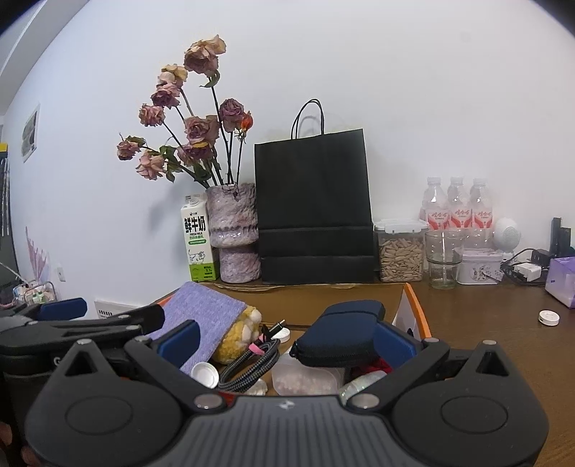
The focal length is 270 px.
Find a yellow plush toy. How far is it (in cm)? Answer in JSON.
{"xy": [237, 340], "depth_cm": 29.4}
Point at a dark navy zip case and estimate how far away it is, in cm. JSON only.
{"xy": [345, 331], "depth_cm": 21.6}
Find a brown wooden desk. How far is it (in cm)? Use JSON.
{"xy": [485, 323], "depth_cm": 31.5}
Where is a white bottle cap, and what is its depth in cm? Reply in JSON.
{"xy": [205, 374], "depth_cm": 25.2}
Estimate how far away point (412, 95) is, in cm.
52.1
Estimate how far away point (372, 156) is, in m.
0.60
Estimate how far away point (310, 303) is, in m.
0.38
